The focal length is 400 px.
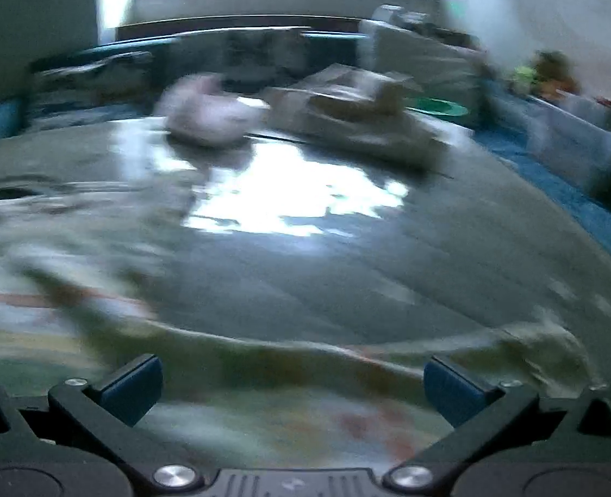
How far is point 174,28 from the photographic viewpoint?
187.8 cm

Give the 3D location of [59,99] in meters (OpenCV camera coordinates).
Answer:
(-1.114, -0.691, 1.508)

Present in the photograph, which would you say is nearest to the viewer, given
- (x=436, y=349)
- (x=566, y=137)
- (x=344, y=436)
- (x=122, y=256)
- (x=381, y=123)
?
(x=344, y=436)

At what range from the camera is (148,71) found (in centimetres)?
161.0

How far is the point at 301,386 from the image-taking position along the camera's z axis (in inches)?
6.91

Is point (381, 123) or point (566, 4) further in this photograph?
point (566, 4)

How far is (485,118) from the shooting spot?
1.749 metres

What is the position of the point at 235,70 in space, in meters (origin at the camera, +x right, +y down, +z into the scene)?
(-0.302, -0.785, 1.645)

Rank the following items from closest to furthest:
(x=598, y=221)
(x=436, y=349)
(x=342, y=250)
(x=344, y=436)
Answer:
(x=344, y=436) → (x=436, y=349) → (x=342, y=250) → (x=598, y=221)

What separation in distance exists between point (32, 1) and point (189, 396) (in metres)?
2.259

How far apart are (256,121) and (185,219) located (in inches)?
7.77

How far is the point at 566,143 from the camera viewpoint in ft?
3.915

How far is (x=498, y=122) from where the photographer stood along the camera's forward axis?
167.1cm

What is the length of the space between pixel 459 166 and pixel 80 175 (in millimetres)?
415

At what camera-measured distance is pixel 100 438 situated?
0.062m

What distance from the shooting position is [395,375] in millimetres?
179

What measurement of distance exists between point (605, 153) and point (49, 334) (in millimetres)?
1470

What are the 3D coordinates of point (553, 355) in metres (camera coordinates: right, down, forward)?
(0.134, 0.056, 0.183)

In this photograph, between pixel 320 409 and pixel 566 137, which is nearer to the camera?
pixel 320 409

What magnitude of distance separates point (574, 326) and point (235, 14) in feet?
8.325

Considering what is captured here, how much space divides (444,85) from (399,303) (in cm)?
179.1

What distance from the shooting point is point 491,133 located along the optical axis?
1596 mm

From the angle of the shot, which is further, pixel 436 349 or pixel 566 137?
pixel 566 137
